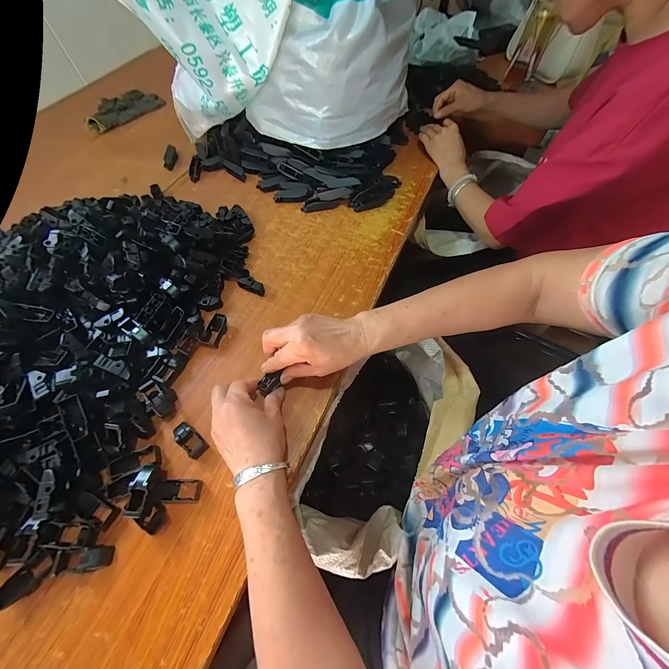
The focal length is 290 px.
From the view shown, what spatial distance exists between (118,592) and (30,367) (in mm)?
294

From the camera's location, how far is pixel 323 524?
37.4 cm

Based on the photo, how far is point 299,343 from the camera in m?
0.33

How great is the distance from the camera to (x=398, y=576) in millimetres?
357

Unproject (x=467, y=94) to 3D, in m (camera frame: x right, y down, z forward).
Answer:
(0.293, -0.529, 0.636)

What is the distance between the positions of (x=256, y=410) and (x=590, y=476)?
291 millimetres

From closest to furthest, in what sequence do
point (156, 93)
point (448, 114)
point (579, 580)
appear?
point (579, 580) < point (448, 114) < point (156, 93)

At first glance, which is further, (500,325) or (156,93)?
(156,93)

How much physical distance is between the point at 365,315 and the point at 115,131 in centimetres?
80.1

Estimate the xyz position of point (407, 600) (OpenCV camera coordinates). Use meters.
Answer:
(0.087, 0.318, 0.345)

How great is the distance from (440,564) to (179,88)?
0.85 m

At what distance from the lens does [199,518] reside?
33.1cm

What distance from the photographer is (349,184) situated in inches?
22.21

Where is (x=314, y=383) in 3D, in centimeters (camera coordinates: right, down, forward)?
(-2.8, 6.9, 40.8)

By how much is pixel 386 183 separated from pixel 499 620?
2.059 feet

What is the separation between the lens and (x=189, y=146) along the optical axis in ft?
2.15

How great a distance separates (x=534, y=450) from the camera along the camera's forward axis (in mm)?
228

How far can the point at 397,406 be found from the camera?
1.807 ft

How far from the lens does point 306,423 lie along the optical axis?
0.38 m

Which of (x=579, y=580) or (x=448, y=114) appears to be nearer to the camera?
(x=579, y=580)

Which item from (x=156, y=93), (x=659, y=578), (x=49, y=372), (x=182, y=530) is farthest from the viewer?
(x=156, y=93)

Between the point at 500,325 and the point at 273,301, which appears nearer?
the point at 500,325

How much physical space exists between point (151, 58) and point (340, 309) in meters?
0.89
